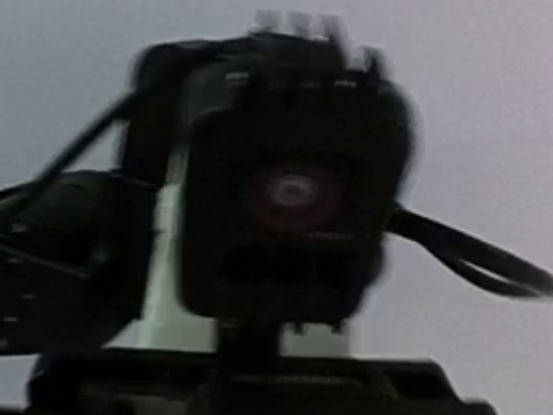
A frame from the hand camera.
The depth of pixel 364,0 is 59.5cm.
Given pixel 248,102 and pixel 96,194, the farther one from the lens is pixel 96,194.
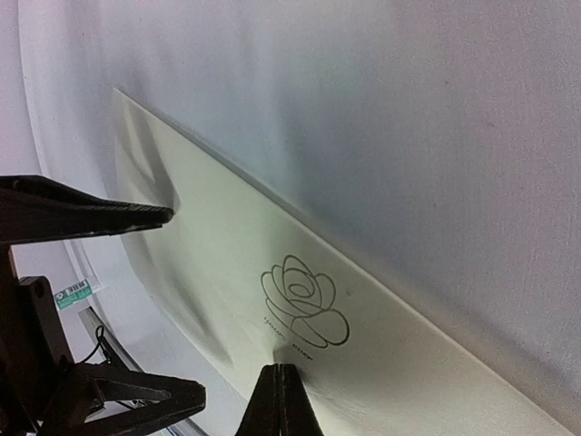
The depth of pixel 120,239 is 17.2cm.
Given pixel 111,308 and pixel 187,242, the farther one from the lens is pixel 111,308.
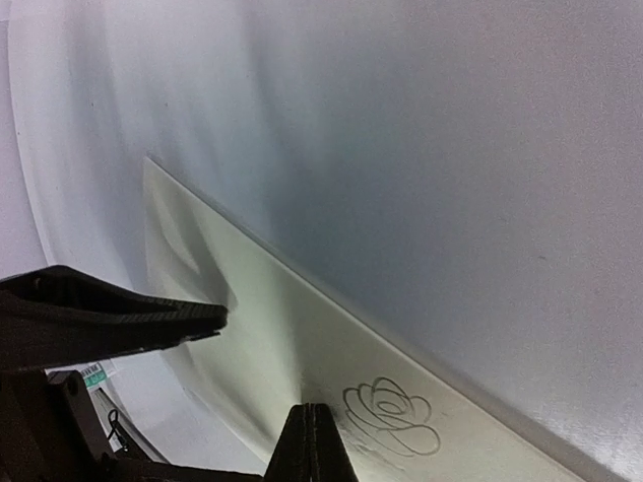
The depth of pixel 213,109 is 8.0cm.
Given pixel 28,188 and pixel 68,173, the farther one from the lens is pixel 28,188.
